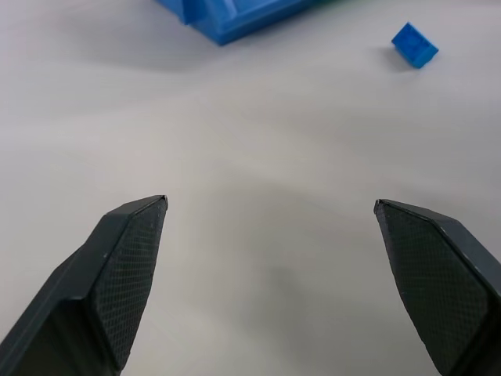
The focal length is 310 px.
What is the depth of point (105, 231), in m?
0.07
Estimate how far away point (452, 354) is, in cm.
6.3
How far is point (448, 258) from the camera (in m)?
0.07
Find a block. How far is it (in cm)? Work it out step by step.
Pixel: (414, 45)
Edges: (397, 32), (429, 61)
Apparent span = sqrt((429 - 397)^2 + (61 - 32)^2) = 43 px
True span ≈ 3.1 cm
Distance from the camera = focal length * true span / apparent span = 310 * 3.1 / 43 = 22.3 cm
